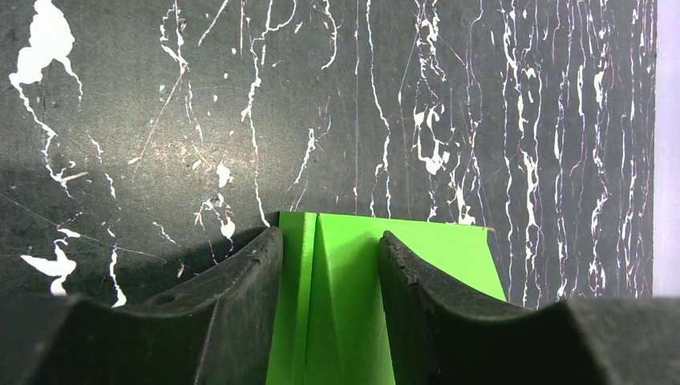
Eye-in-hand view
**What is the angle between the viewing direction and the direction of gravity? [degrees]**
37

